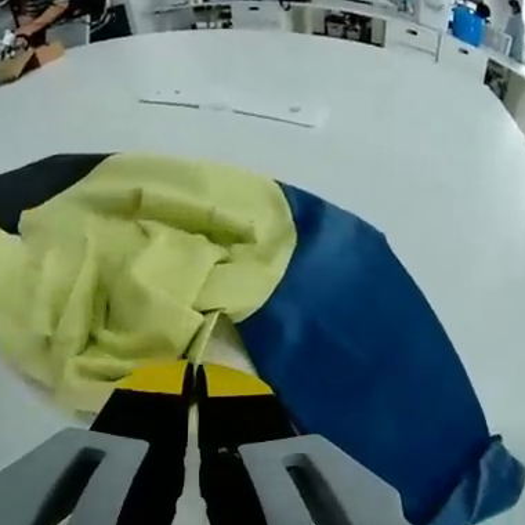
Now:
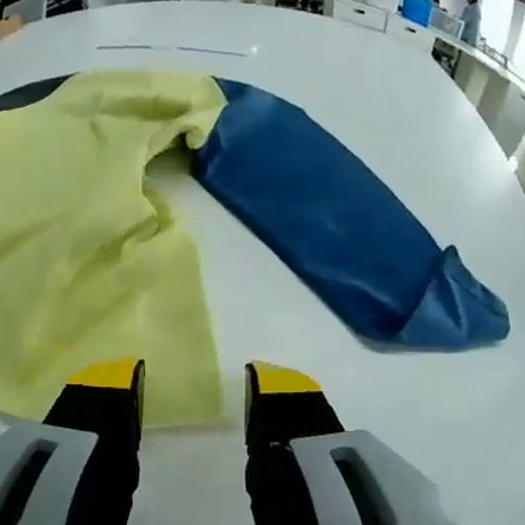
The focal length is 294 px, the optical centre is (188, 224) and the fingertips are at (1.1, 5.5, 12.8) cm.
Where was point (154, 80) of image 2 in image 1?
[208, 179]
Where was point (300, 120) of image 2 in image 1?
[379, 258]
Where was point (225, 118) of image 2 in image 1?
[296, 269]
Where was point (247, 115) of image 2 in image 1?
[322, 262]
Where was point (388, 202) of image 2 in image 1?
[450, 370]
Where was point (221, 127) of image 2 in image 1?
[289, 288]
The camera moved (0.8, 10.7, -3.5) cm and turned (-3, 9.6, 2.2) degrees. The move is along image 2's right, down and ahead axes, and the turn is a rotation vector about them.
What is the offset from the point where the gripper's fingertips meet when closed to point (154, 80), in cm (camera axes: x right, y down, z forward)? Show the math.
Same point in image 1: (208, 179)
Lens distortion: too large to triangulate
Estimated depth ≈ 27.4 cm
Right of the camera ≈ -3.6 cm
Down from the camera ≈ -14.8 cm
Offset = (right, down, depth) - fingertips = (-3.6, -14.8, 27.4) - (1.1, 5.5, 12.8) = (-4.7, -20.3, 14.6) cm
If I closed now, would that point be between the fingertips? no
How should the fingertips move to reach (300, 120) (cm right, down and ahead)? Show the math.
Same point in image 1: (379, 258)
Lens distortion: too large to triangulate
Estimated depth ≈ 24.7 cm
Right of the camera ≈ 10.4 cm
Down from the camera ≈ -9.6 cm
Offset = (right, down, depth) - fingertips = (10.4, -9.6, 24.7) - (1.1, 5.5, 12.8) = (9.3, -15.1, 11.9) cm
If I closed now, would that point be between the fingertips? no
